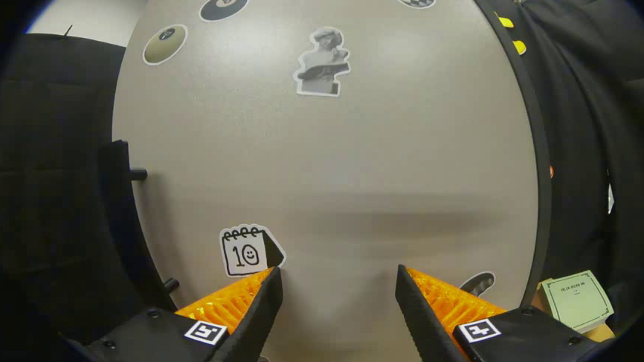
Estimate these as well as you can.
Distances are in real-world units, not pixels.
Q1. What's the straight distance from pixel (265, 244) over to pixel (445, 209)?
A1. Around 0.128 m.

Q2. In this image, which is closer: pixel (228, 320) or pixel (265, 244)?
A2. Pixel (228, 320).

Q3. does pixel (228, 204) exceed 0.06 m in distance from the camera
A3. Yes.

Q4. If you measured straight from pixel (382, 279) to pixel (228, 204) with a ruler, what would you get?
A4. Around 0.121 m.

Q5. Using depth, how far is pixel (358, 221) from pixel (291, 128)?
A5. Around 0.081 m.

Q6. camera to pixel (291, 128) distance pls
A6. Around 0.150 m.

Q7. Could you estimate how far pixel (358, 221) is from the camera?
A7. Around 0.152 m.

